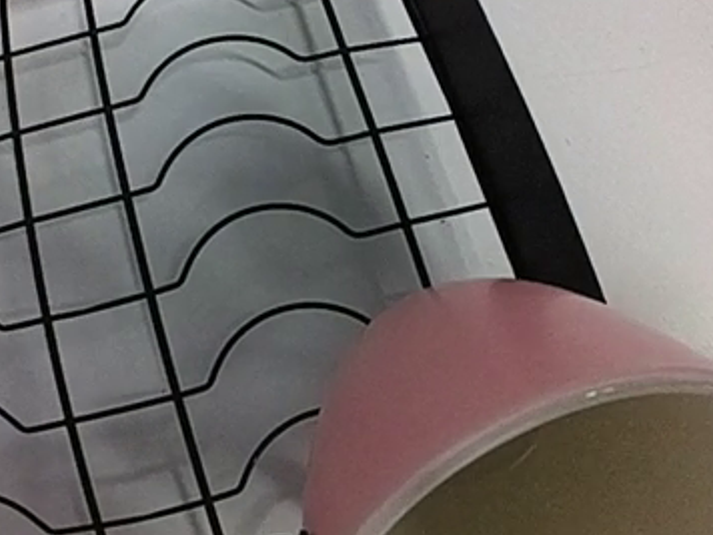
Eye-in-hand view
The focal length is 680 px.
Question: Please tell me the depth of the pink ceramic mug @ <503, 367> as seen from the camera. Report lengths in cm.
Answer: 8.9

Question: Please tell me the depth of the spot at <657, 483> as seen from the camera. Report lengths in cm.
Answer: 12.4

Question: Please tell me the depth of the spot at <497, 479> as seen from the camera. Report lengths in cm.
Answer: 14.9

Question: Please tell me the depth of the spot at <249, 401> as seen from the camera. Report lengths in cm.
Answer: 21.9

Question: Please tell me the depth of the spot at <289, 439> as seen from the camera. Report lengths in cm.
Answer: 21.8

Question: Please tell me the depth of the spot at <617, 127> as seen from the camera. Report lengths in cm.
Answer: 28.0

